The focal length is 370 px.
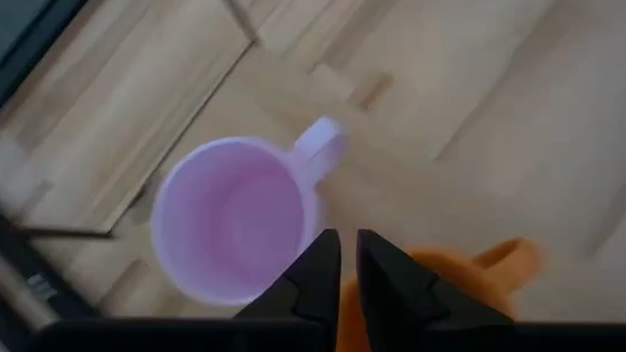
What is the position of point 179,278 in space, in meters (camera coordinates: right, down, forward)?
(-0.069, 0.053, 0.190)

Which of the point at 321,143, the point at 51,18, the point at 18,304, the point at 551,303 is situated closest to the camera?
the point at 321,143

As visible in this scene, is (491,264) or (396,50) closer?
(491,264)

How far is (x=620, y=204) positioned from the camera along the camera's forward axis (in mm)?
285

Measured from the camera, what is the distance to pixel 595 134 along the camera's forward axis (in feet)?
0.97

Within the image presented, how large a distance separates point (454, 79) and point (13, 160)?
43.9 centimetres

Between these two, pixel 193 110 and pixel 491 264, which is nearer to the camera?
pixel 491 264

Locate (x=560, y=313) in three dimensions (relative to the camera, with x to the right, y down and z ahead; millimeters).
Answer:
(164, 91, 239)

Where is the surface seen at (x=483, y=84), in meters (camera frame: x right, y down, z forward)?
(0.146, -0.079, 0.317)

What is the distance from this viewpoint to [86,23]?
39.1 centimetres

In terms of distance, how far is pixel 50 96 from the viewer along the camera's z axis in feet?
1.26

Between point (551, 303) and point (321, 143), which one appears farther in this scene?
point (551, 303)

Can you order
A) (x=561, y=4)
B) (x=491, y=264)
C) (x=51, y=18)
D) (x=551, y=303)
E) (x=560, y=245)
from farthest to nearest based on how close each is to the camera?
(x=51, y=18) → (x=561, y=4) → (x=560, y=245) → (x=551, y=303) → (x=491, y=264)

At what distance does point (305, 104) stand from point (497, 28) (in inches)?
7.29

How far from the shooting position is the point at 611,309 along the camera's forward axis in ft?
0.90

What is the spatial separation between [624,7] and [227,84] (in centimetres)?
33.8

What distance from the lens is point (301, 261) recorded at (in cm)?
8.1

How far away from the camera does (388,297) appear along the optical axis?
74 millimetres

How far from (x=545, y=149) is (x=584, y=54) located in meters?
0.09

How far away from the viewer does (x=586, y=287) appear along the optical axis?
239 millimetres

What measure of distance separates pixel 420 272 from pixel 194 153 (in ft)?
0.49

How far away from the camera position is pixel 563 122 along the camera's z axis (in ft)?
0.99

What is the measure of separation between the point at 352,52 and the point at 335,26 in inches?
1.20
